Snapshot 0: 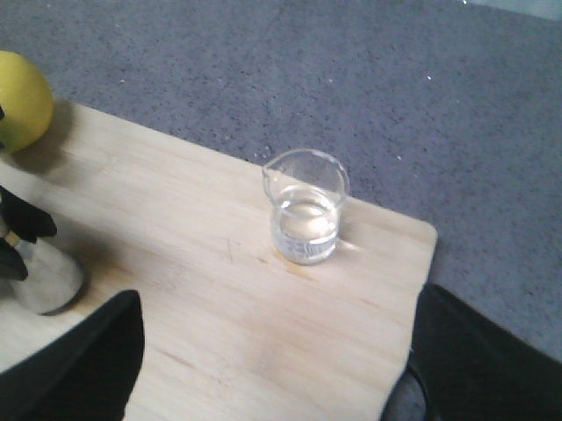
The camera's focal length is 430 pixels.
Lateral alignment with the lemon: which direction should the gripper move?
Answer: left
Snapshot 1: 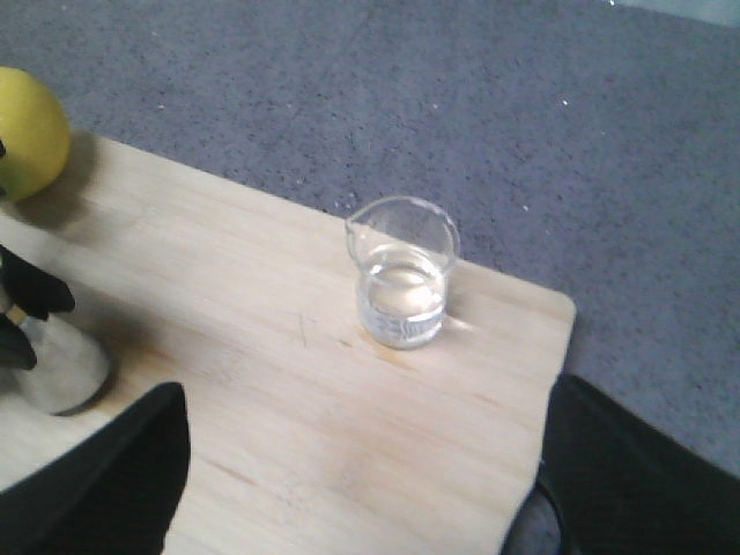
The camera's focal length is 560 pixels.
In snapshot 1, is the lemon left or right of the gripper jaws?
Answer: left
